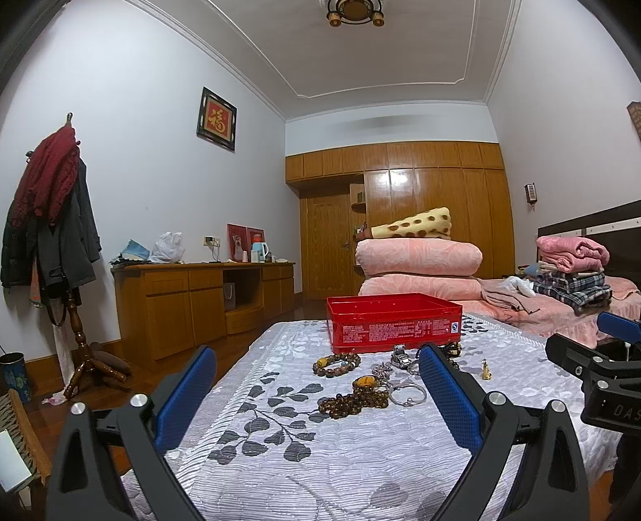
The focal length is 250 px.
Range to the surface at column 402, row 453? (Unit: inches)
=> About 5.7 in from the camera.
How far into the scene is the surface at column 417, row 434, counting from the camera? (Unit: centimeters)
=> Somewhere near 16.9 cm.
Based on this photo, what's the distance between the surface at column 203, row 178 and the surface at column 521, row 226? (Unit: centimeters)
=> The distance is about 406.6 cm.
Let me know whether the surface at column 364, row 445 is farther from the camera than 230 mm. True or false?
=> false
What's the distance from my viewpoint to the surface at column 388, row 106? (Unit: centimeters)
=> Approximately 361.9 cm.
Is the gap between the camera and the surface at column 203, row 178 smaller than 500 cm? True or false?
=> true
